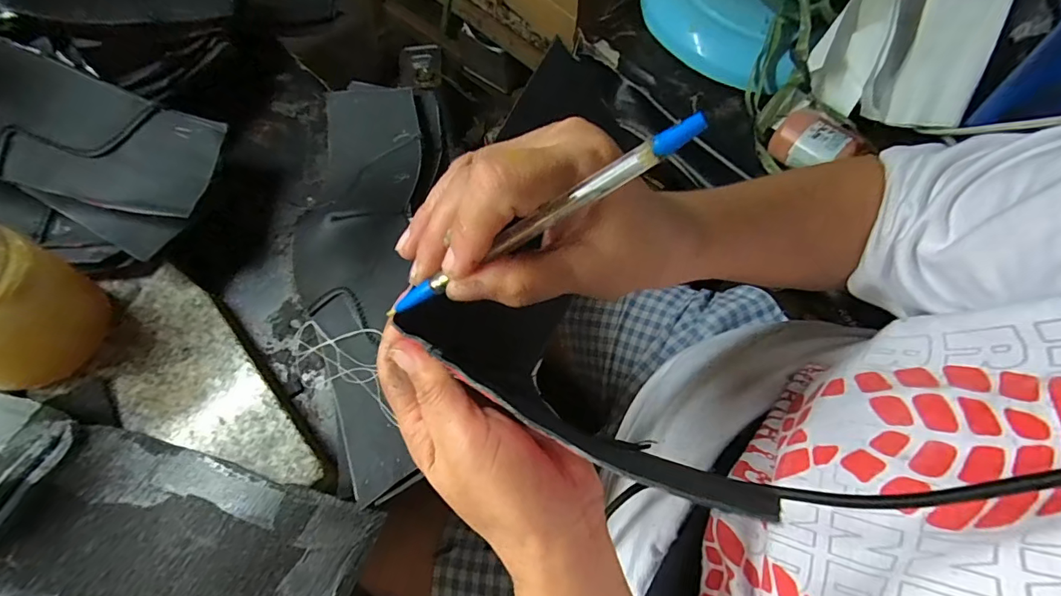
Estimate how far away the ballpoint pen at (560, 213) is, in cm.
17.2
